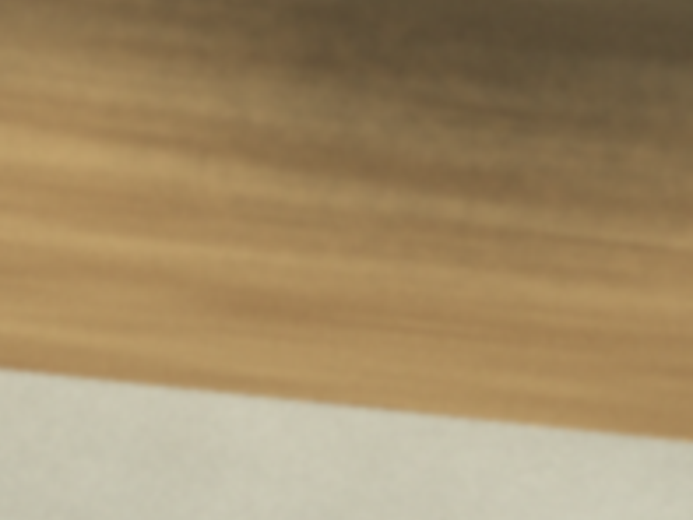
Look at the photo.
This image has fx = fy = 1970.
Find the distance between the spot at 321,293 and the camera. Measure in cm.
About 13 centimeters from the camera.
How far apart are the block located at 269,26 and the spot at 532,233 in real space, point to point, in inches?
Looks like 1 inch.
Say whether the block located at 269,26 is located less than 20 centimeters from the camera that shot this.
Yes
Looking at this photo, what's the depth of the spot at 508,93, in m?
Roughly 0.12 meters.
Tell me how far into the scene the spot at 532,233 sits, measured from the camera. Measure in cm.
13 centimeters from the camera.
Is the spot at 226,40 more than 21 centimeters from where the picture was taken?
No
